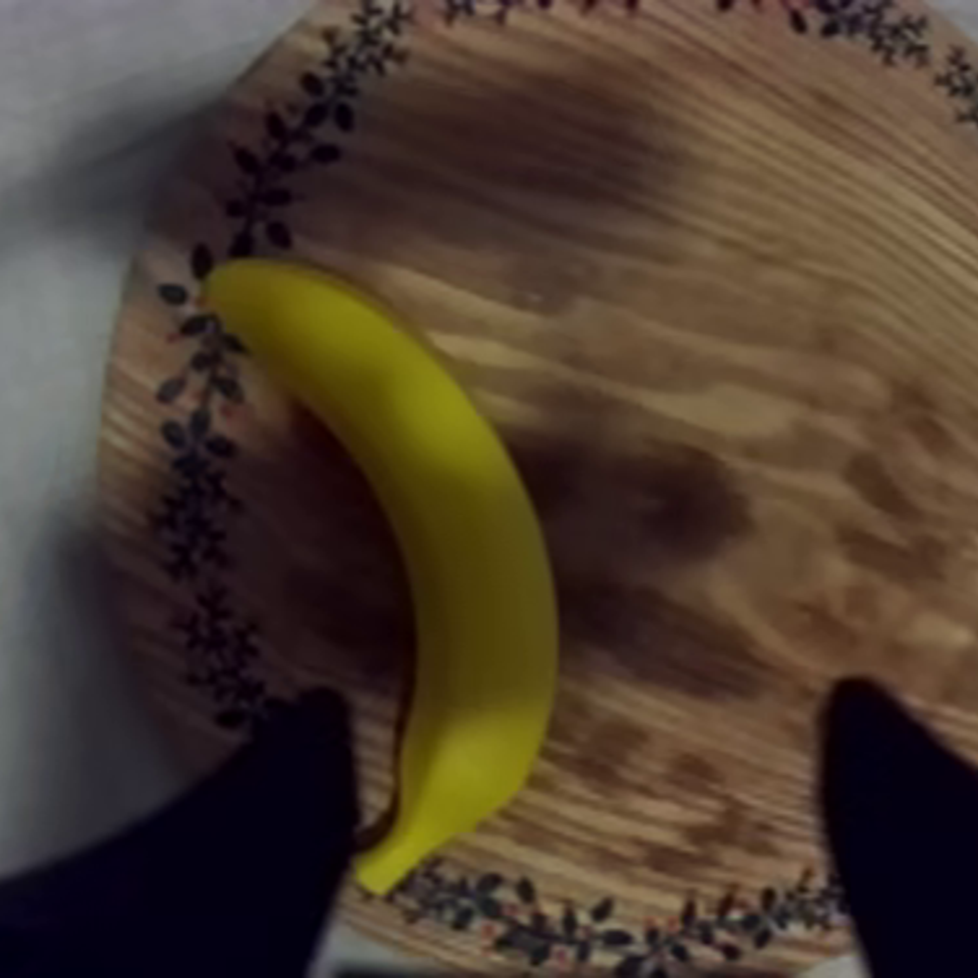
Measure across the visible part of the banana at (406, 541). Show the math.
Real size: about 12.4 cm
Opposite edges: (339, 282), (479, 821)
Apparent size = sqrt((479 - 339)^2 + (821 - 282)^2) = 557 px
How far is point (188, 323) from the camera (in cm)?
21.3
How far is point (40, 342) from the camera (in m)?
0.206
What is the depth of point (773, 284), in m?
0.263
